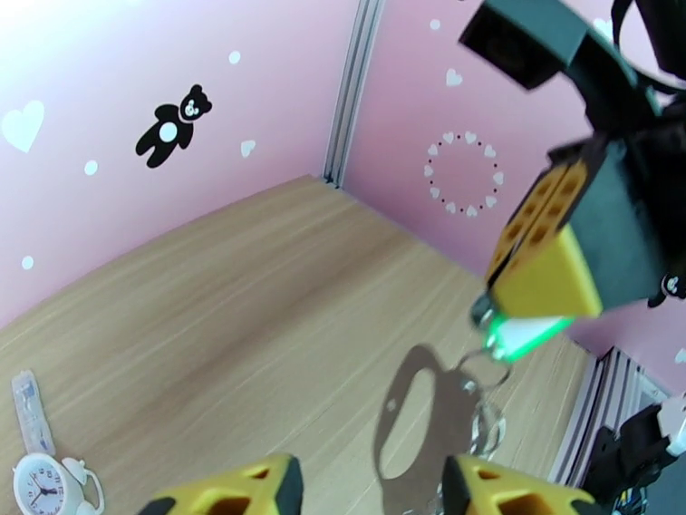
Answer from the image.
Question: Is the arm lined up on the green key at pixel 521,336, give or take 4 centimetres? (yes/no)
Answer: no

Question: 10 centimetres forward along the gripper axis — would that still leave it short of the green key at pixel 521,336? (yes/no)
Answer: no

